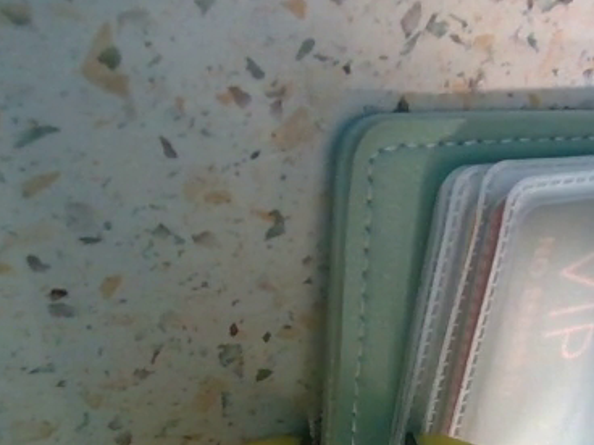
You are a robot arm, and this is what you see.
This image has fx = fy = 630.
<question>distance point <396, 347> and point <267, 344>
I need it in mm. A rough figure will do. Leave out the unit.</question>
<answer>18</answer>
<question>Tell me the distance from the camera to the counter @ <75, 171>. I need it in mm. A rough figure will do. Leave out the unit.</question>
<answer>62</answer>
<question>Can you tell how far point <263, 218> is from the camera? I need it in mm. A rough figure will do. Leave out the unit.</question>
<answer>73</answer>
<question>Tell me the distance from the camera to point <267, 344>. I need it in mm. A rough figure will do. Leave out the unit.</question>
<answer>80</answer>
